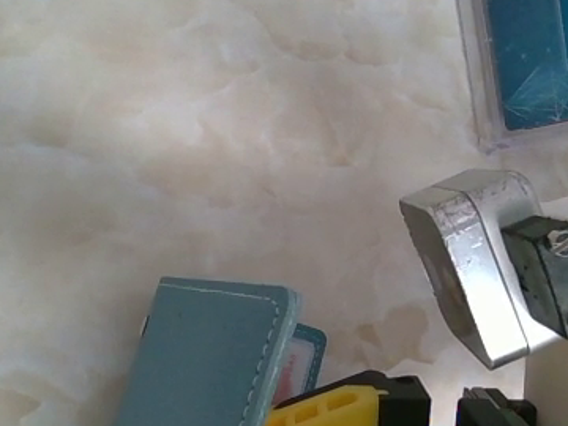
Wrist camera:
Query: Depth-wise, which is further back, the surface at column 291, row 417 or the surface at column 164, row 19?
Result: The surface at column 164, row 19
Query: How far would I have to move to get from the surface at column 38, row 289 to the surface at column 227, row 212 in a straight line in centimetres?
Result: About 6.9 cm
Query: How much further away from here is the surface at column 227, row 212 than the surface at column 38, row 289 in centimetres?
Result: About 3.7 cm
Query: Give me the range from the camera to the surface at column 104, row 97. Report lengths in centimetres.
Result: About 20.3 cm
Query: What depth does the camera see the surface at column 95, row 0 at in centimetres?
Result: About 20.4 cm
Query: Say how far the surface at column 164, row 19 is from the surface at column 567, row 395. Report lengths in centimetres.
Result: About 17.0 cm
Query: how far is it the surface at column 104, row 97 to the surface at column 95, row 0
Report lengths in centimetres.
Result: About 3.1 cm
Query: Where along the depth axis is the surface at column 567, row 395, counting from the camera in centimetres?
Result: About 15.0 cm
